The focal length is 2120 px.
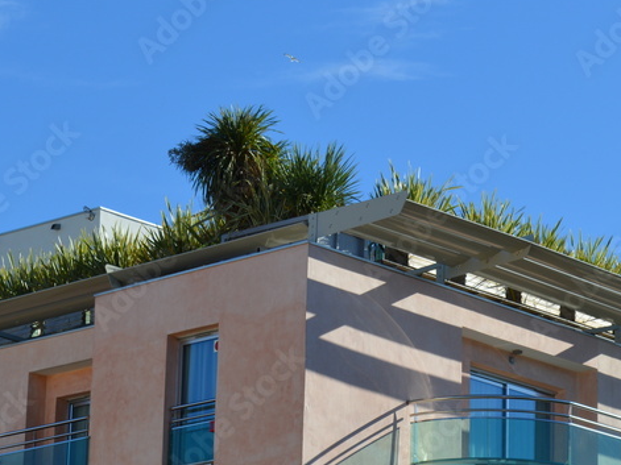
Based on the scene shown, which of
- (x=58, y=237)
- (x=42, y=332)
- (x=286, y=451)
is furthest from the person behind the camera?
(x=58, y=237)

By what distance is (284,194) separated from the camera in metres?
33.9

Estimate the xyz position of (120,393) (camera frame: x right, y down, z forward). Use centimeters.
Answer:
(-261, 221, 2912)

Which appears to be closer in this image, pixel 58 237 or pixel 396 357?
pixel 396 357

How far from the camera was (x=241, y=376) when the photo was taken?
27.9 metres

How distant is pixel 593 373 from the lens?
101ft

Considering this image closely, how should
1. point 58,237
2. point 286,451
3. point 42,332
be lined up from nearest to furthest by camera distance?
point 286,451 < point 42,332 < point 58,237

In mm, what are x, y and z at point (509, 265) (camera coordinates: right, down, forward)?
(2755, 456, 29414)

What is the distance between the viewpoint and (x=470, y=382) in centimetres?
2954

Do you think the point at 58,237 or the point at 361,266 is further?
the point at 58,237

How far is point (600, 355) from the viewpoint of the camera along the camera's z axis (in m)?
31.0

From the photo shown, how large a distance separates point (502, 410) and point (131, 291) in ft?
18.1

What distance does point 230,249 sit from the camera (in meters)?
29.6

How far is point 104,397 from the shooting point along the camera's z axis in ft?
96.1

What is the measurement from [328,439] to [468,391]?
9.70 ft

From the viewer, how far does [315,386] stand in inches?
1074

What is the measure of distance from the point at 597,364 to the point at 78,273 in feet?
28.9

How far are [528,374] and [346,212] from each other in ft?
13.9

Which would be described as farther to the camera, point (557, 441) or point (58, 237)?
point (58, 237)

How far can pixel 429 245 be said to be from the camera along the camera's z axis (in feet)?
94.3

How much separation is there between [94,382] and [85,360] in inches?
41.1

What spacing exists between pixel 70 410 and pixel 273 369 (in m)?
4.86

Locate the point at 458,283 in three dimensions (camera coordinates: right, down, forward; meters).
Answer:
(2.08, 0.73, 29.95)
